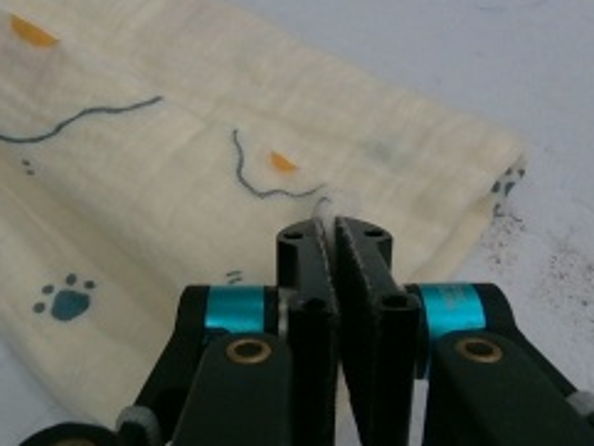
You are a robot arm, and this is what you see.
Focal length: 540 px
Q: In terms of distance from the camera, by what margin does the spot at pixel (x=230, y=55) exceed the spot at pixel (x=326, y=235), in cm? Return JSON.
A: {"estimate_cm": 7.6}
Q: What distance is the cloth seen at (x=124, y=136) from the camera at, in cm? Return JSON.
A: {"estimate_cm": 15.2}
Q: State how much farther from the camera the spot at pixel (x=301, y=33) is than the spot at pixel (x=336, y=321). Measure in cm. Return JSON.
A: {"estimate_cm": 13.0}
Q: How far from the cloth seen at (x=124, y=136) is the spot at pixel (x=336, y=321), in cm? Return JSON.
A: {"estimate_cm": 10.1}
